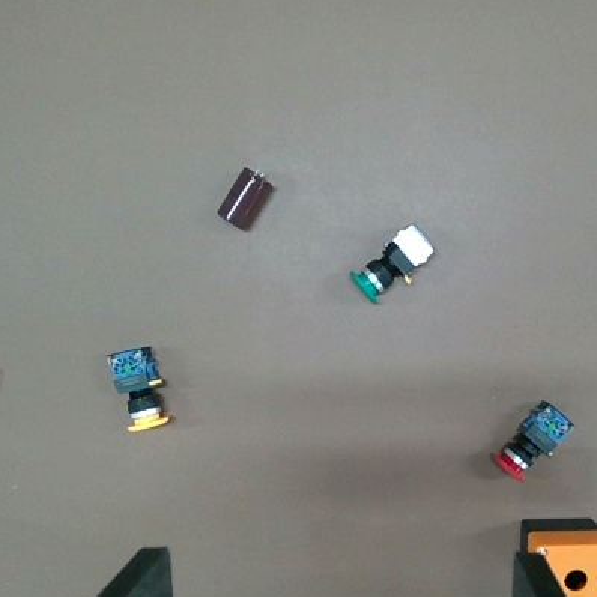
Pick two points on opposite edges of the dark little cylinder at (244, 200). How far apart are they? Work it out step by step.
Actual size ≈ 5.1 cm
Opposite edges: (231, 222), (260, 175)
Size in the image = √((260 − 231)² + (222 − 175)²) = 55 px
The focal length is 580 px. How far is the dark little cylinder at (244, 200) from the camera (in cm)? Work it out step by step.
Distance = focal length × actual size ÷ size in the image = 580 × 5.1 ÷ 55 = 53.8 cm
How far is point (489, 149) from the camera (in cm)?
55.4
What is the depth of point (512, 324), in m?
0.576
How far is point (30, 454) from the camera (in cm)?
59.3
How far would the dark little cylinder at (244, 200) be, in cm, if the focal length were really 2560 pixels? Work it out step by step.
Distance = focal length × actual size ÷ size in the image = 2560 × 5.1 ÷ 55 = 237.4 cm
